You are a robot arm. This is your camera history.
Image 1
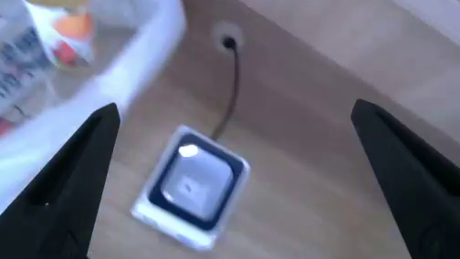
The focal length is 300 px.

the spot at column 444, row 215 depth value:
3 inches
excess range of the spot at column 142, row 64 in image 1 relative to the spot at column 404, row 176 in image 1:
11 inches
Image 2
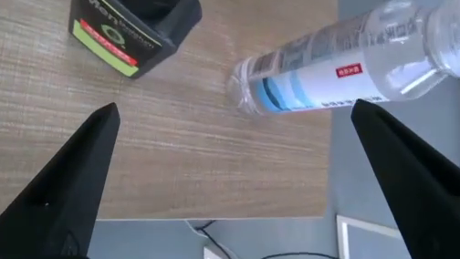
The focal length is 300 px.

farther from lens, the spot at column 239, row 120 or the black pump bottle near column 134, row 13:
The spot at column 239, row 120
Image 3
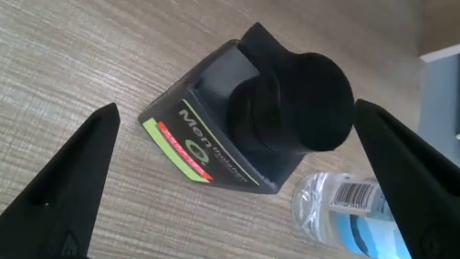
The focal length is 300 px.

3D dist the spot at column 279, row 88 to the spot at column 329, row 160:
8 inches
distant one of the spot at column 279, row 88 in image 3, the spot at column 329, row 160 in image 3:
The spot at column 329, row 160 in image 3
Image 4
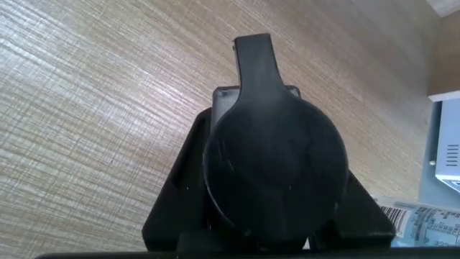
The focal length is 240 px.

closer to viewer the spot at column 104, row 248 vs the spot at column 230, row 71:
The spot at column 104, row 248
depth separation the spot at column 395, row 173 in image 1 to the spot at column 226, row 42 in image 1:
14 inches
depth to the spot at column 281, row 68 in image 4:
8 inches
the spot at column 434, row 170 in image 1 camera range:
4 inches
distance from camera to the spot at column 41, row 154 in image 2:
8 inches
